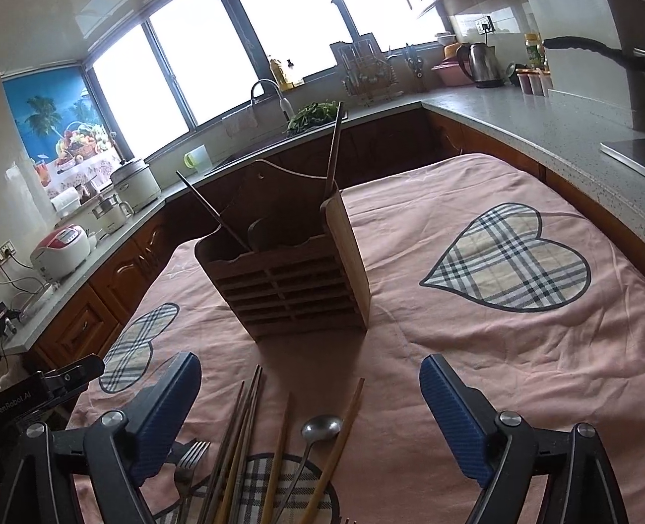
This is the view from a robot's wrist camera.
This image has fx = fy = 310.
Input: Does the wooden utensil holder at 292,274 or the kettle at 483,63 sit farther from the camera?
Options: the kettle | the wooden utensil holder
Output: the kettle
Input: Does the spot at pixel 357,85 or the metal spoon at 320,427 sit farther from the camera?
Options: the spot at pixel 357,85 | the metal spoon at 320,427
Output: the spot at pixel 357,85
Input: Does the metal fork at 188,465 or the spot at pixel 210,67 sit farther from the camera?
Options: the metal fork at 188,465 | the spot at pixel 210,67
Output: the spot at pixel 210,67
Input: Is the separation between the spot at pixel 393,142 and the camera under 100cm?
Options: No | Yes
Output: No
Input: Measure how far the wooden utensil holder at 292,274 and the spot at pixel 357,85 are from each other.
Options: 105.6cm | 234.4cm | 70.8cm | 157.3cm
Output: 157.3cm
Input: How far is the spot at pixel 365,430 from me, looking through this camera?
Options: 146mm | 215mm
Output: 215mm
